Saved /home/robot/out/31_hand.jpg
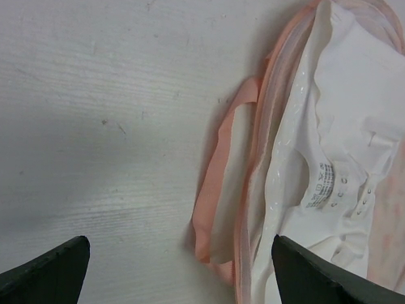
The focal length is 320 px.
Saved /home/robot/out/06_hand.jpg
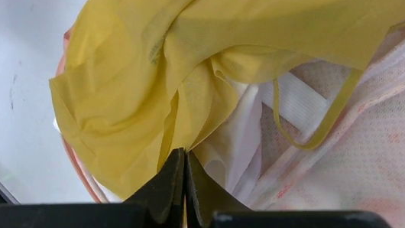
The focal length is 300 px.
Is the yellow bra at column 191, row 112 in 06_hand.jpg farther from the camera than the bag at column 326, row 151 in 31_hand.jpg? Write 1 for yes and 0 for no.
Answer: 0
